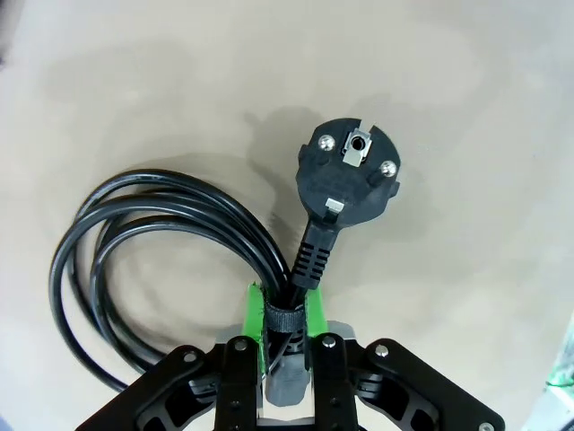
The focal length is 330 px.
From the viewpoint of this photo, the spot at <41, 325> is 173 millimeters away.
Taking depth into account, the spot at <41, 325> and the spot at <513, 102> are 329 millimeters apart.
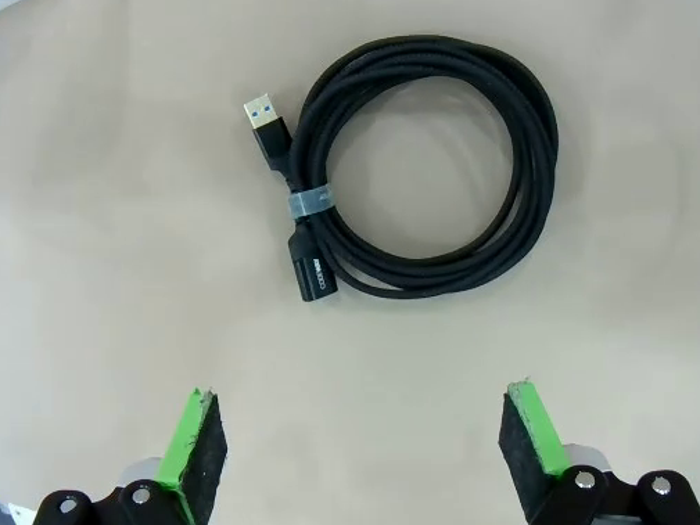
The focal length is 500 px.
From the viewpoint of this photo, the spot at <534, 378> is 259 millimeters away.
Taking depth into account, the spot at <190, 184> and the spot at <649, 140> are 235 millimeters apart.
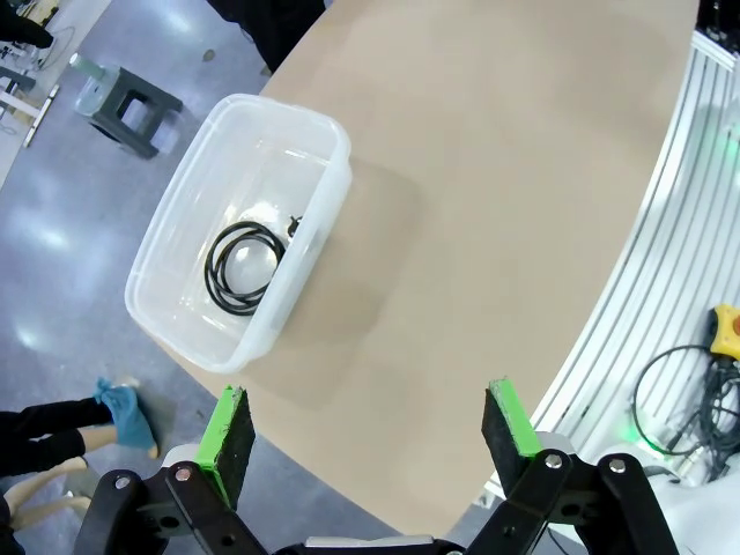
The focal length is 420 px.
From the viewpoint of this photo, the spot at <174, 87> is 1867 millimeters away.
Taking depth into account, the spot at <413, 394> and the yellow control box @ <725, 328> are 522 millimeters apart.
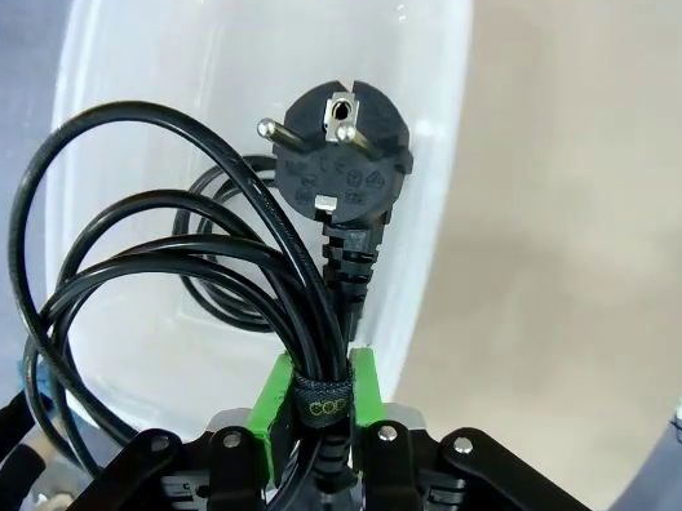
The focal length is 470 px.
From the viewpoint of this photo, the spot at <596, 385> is 365 millimeters away.
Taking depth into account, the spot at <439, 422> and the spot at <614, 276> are 192 millimeters apart.
